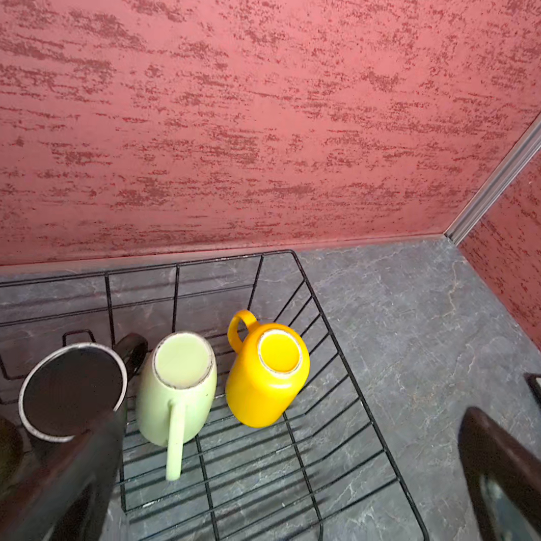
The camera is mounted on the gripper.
If a laser pointer held at the yellow mug located at column 270, row 370 put its dot on the pale green mug located at column 179, row 374, in which direction across the image was it shining, left or right?
(A) left
(B) right
A

Which way should I slide the crop box to centre the pale green mug located at column 179, row 374, right or left?
(A) left
(B) right
A

